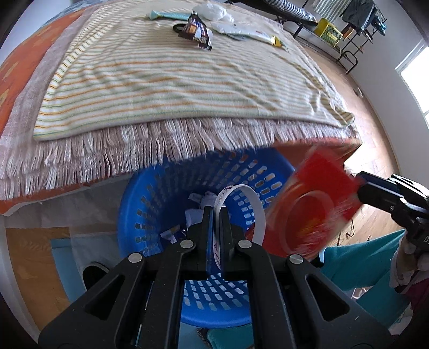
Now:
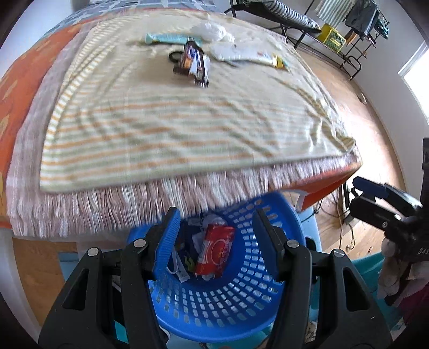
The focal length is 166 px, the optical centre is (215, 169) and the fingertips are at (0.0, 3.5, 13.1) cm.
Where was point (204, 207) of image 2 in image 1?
[210, 147]
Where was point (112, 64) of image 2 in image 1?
[118, 33]
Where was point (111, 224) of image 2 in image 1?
[105, 169]
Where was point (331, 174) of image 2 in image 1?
[333, 141]
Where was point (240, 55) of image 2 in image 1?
[241, 31]
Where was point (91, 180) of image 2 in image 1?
[89, 122]
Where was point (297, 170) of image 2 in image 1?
[301, 129]
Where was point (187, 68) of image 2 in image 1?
[192, 33]
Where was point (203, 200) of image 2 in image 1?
[209, 141]
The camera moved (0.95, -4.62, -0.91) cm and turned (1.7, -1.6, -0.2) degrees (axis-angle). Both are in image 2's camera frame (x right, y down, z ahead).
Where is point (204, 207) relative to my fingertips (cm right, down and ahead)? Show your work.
Same point in image 1: (210, 147)
Lens distortion: small
With the camera's turn undone = (210, 147) rotated by (-1.7, 1.6, 0.2) degrees = (215, 152)
Disparity in y = 152 − 207 = -55 px
Pixels from centre = 152 − 169 = -17 px
Depth = (focal length × move down − pixels from centre × move ahead) / disparity = (166 × (-4.62) − (-17) × (-0.91)) / (-55) = (-766.92 − 15.47) / (-55) = -782.39 / (-55) = 14.2 cm
Right of the camera = (x − centre x) × depth / focal length = (204 − 215) × 14.2 / 166 = -0.9 cm
Down from the camera = (y − centre y) × depth / focal length = (207 − 169) × 14.2 / 166 = 3.3 cm
Offset = (right, down, depth) − fingertips = (-0.9, 3.3, 14.2) − (0.0, 3.5, 13.1) = (-0.9, -0.2, 1.1) cm
Is that point where the fingertips would close? maybe
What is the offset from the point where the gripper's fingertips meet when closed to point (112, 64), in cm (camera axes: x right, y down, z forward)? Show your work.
Same point in image 1: (118, 33)
Lens distortion: too large to triangulate
Depth ≈ 17.0 cm
Right of the camera ≈ -15.0 cm
Down from the camera ≈ -15.3 cm
Offset = (right, down, depth) − fingertips = (-15.0, -15.3, 17.0) − (0.0, 3.5, 13.1) = (-15.0, -18.8, 3.9) cm
Is that point where the fingertips would close? no
